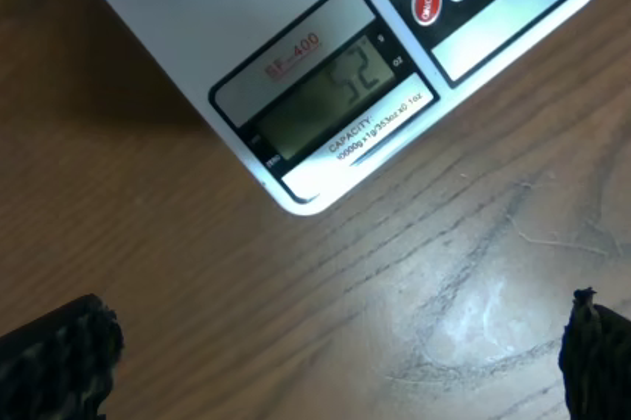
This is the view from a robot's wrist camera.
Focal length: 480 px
The display @ (x=330, y=99) is the target. How far do I shift sideways and vertically to align in millimeters? Positive means right and down. -5, -14
The scale @ (x=336, y=34) is the target. How far do I shift sideways and vertically to align in millimeters? Use signs: + is right and down. -2, -37
How much more forward travel do the fingers need to be level with the scale @ (x=336, y=34) in millimeters? 105
How much further along its pointing direction must the tool tip go to reach the level of the display @ (x=330, y=99) in millimeters? 100
